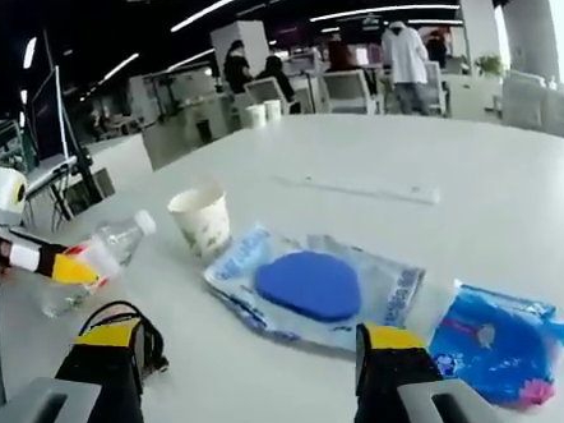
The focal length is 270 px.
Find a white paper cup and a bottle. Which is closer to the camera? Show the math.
White paper cup: pixel (200, 228), depth ≈ 30.6 cm
Bottle: pixel (110, 248), depth ≈ 26.5 cm
Depths: 26.5 < 30.6
Answer: bottle
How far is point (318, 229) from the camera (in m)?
0.344
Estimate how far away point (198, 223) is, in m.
0.302
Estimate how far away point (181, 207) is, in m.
0.338
